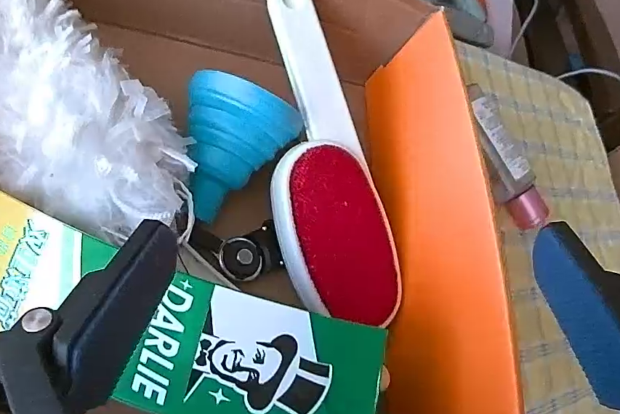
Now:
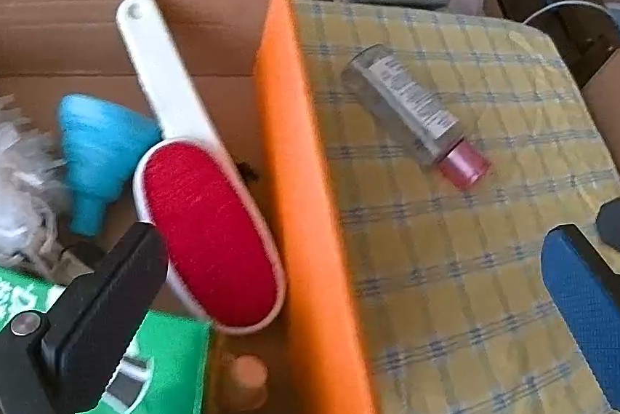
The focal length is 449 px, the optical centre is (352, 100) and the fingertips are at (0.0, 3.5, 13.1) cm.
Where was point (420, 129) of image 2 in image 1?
[503, 169]
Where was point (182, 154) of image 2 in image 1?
[333, 158]
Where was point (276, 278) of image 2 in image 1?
[398, 287]
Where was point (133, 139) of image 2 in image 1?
[278, 131]
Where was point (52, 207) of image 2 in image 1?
[189, 191]
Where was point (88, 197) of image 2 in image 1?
[213, 181]
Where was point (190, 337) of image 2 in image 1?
[373, 345]
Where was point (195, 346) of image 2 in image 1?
[377, 354]
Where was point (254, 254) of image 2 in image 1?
[383, 263]
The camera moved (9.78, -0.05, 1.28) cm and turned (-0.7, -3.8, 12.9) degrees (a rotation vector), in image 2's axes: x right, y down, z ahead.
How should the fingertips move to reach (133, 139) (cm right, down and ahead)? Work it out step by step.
Same point in image 1: (278, 131)
Lens distortion: too large to triangulate
Depth by eye ~ 21.4 cm
Right of the camera ~ -11.5 cm
Down from the camera ~ 2.0 cm
From the fingertips = (right, down, depth) - fingertips = (-11.5, 2.0, 21.4) - (0.0, 3.5, 13.1) = (-11.5, -1.5, 8.3) cm
Between the fingers? no
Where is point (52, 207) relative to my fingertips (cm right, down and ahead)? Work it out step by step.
Same point in image 1: (189, 191)
Lens distortion: too large to triangulate
Depth by eye ~ 18.7 cm
Right of the camera ~ -15.3 cm
Down from the camera ~ 5.5 cm
From the fingertips = (right, down, depth) - fingertips = (-15.3, 5.5, 18.7) - (0.0, 3.5, 13.1) = (-15.3, 2.0, 5.6) cm
Between the fingers? no
